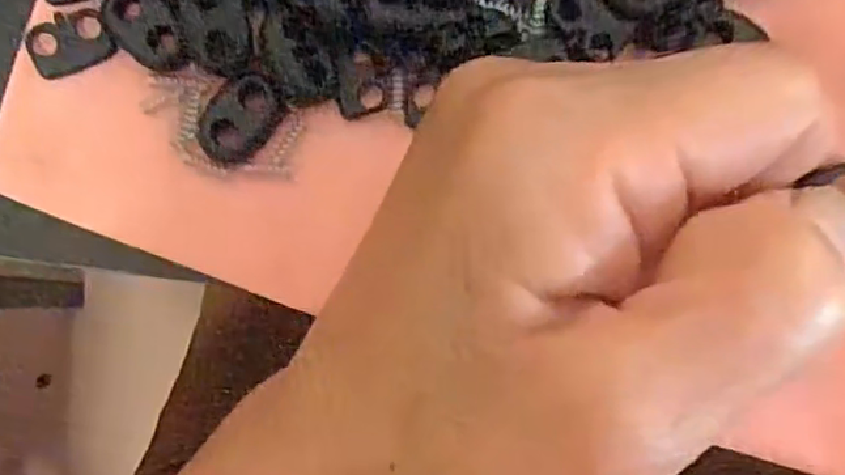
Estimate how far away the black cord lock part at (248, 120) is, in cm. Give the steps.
Edge pixels: (269, 83), (208, 158)
True size ≈ 2.2 cm
Apparent size = sqrt((269 - 208)^2 + (158 - 83)^2) = 97 px
Focal length ≈ 810 px
Distance from the camera = focal length * true size / apparent size = 810 * 2.2 / 97 = 18.4 cm
